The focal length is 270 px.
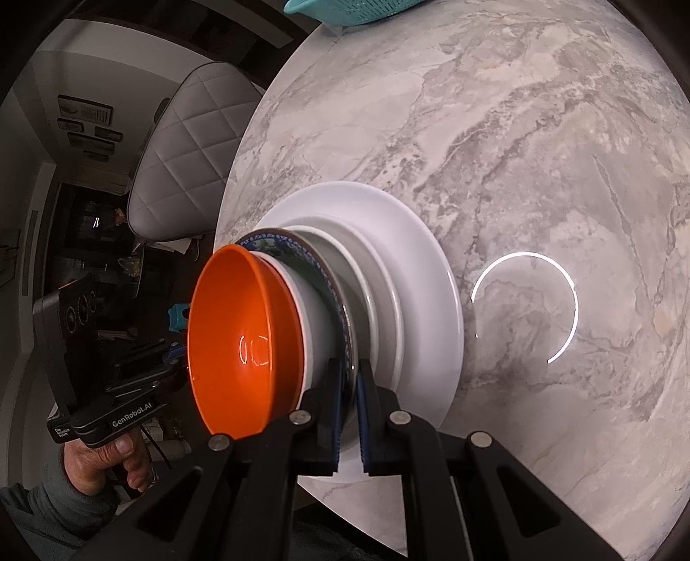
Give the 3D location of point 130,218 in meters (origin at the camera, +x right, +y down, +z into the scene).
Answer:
(-0.456, -0.171, 0.399)

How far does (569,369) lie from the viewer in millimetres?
100

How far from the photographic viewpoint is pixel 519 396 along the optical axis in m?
0.115

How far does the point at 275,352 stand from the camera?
0.095 metres

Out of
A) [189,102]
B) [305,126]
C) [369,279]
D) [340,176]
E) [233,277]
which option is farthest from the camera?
[189,102]

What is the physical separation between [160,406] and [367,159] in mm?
232

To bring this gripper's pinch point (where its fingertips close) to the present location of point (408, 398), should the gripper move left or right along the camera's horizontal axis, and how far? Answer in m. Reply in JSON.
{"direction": "right", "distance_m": 0.034}

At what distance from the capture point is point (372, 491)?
0.159 meters

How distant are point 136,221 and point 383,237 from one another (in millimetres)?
545

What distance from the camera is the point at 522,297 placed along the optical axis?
12.0 centimetres

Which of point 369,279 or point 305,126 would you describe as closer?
point 369,279

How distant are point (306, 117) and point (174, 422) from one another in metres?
3.358

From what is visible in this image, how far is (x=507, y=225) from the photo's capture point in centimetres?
12.7

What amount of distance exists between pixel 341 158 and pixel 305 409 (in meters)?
0.199

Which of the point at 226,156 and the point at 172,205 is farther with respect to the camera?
the point at 226,156

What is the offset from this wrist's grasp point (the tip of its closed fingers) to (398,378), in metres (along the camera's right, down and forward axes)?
(0.028, 0.007, 0.010)

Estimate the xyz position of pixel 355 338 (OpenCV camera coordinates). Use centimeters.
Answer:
(0.4, 1.7, 11.3)

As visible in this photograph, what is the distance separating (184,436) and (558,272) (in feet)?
10.519

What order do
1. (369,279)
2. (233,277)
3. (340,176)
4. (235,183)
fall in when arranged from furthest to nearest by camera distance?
(235,183)
(340,176)
(233,277)
(369,279)

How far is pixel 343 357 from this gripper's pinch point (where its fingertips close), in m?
0.018

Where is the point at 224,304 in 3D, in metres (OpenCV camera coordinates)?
(-0.084, 0.004, 0.168)

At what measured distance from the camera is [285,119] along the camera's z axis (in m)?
0.265

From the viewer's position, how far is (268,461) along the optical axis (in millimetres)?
59

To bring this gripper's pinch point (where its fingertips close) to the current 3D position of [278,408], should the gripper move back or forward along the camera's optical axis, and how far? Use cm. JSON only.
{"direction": "back", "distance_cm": 3.1}

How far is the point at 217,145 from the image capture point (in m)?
0.483

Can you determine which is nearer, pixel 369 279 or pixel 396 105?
pixel 369 279

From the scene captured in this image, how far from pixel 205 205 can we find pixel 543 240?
1.975 feet
